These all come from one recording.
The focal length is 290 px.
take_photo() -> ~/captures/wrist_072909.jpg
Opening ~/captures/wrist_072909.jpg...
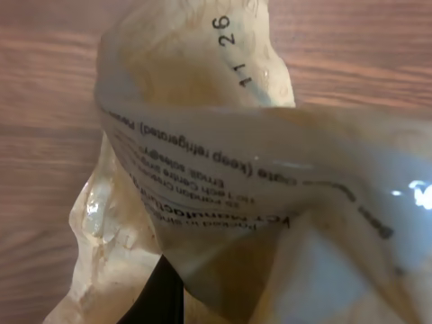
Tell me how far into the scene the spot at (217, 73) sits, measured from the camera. 23.4 cm
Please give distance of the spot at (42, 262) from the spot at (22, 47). 18.2 cm
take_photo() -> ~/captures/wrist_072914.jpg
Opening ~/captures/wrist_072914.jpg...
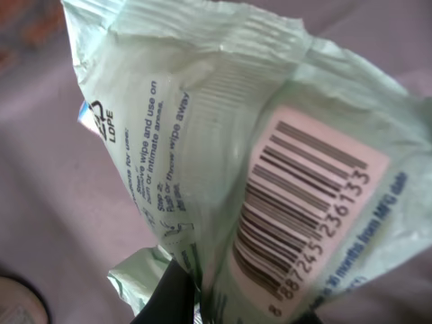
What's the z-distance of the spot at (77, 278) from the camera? 19.1 cm
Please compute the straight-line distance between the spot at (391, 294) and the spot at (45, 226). 21.0 cm
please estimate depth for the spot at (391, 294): 16.3 cm
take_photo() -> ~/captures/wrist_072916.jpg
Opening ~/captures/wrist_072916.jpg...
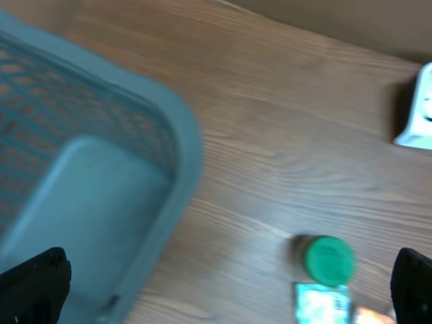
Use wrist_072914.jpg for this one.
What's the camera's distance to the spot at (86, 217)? 17.7 cm
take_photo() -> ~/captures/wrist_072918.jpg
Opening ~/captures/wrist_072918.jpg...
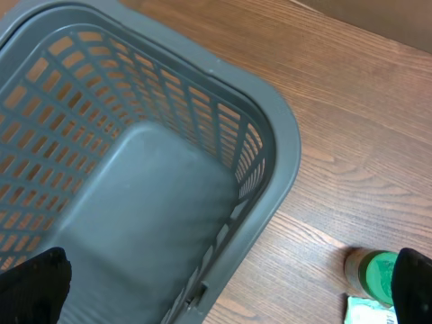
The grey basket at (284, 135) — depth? 22.5 cm
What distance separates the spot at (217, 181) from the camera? 48.0 cm
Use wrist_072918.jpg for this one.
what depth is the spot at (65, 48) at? 34.1 cm
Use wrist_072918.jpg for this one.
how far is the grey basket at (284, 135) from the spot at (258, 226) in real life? 7.2 cm
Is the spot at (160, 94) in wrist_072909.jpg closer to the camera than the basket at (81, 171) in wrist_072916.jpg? Yes
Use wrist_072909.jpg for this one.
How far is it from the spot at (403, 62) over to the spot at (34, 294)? 39.8 cm
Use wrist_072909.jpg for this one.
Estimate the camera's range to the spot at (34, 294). 26.7 cm
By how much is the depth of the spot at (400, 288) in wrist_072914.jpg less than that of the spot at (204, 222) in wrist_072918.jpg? 30.6 cm
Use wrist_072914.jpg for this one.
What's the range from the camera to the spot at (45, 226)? 18.3 cm
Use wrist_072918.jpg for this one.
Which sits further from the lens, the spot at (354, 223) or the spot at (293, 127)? The spot at (354, 223)
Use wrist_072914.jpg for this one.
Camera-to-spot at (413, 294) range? 16.1 cm
